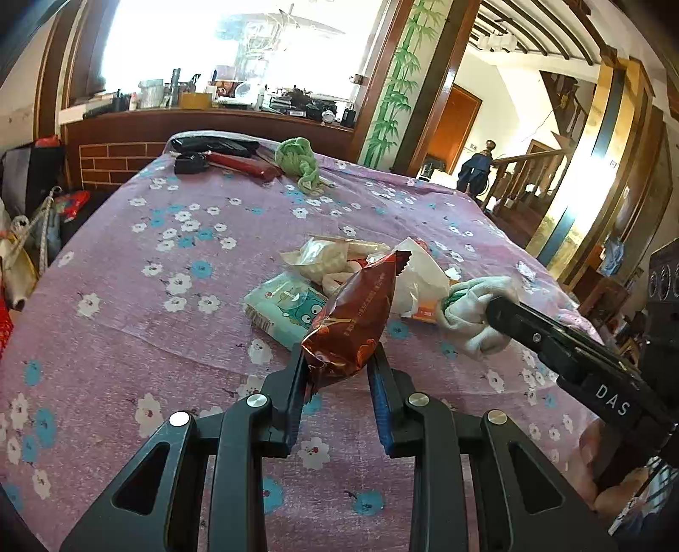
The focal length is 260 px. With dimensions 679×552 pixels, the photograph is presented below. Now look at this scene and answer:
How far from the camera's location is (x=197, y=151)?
444 mm

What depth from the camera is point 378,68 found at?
0.638 m

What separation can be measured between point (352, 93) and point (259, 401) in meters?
1.047

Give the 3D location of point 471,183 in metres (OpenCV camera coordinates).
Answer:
(1.526, -1.136, 2.553)

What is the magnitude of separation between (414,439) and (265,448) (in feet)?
0.146

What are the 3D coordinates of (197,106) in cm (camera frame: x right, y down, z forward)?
(-42.9, -53.8, 57.8)

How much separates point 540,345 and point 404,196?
543 millimetres

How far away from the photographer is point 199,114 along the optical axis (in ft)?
1.924

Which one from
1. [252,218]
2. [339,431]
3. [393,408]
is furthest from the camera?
[252,218]

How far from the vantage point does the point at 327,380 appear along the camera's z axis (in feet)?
0.320

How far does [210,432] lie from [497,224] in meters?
3.367

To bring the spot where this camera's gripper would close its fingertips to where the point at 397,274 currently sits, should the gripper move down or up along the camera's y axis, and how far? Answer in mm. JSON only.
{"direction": "up", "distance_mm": 38}

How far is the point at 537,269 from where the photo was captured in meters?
0.475

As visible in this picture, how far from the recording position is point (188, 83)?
581 millimetres

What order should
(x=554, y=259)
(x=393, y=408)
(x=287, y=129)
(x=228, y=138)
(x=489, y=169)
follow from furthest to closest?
(x=489, y=169) → (x=554, y=259) → (x=287, y=129) → (x=228, y=138) → (x=393, y=408)

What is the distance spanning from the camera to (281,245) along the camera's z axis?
28.3 cm

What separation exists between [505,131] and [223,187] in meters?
5.333

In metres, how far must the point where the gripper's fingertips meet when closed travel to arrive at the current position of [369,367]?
0.029

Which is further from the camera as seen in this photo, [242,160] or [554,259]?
[554,259]

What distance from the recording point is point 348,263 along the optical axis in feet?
0.774

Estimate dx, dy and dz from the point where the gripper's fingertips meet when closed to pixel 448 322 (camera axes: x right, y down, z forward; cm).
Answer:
(7.3, -0.8, 3.0)

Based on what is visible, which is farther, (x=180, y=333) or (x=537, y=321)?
(x=180, y=333)

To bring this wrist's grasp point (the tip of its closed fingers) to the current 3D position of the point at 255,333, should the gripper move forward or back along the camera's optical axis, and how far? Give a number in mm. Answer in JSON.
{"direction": "forward", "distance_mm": 55}

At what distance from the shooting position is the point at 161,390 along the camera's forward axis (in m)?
0.126

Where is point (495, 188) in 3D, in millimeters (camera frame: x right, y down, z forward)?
(1930, -1155, 2645)

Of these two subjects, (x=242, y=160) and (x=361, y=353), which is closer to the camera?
(x=361, y=353)

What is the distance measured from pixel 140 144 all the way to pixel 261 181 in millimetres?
630
